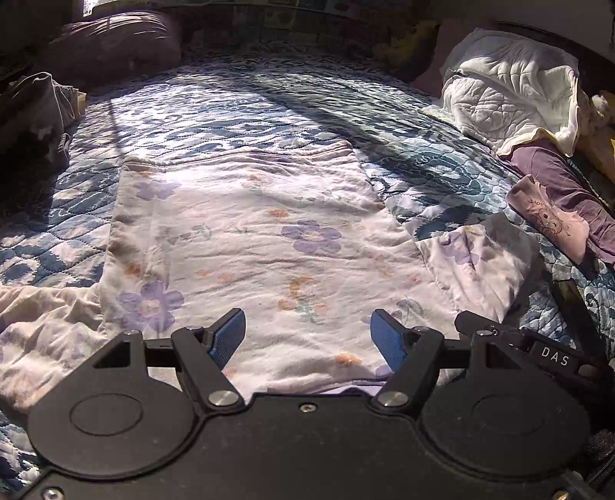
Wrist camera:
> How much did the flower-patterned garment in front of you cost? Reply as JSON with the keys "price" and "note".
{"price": null, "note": "I can't tell the price from a photo."}
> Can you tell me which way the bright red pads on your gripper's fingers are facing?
The pads on my gripper's fingers are blue, not red, and they face inward toward each other.
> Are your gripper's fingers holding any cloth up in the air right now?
No, they aren't.
> What's the camera's distance to the spot located at 115,42? No need to be exact. Write numbers in words.
Six hundred ninety millimetres
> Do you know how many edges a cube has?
A cube has twelve edges.
